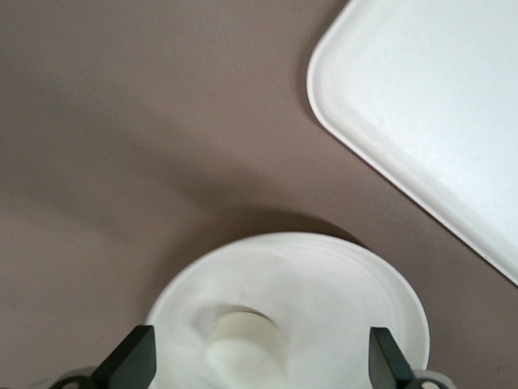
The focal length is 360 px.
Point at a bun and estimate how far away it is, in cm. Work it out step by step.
Pixel: (248, 358)
Edges: (216, 321), (282, 387)
Span in pixels = sqrt((282 - 216)^2 + (387 - 321)^2) = 93 px
Physical span ≈ 6.8 cm
Distance = focal length * physical span / span in pixels = 360 * 6.8 / 93 = 26.3 cm
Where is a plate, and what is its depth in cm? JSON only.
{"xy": [356, 291], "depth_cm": 25.3}
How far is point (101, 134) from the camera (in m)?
0.22
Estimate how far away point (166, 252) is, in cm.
24.4
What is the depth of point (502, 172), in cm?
23.0
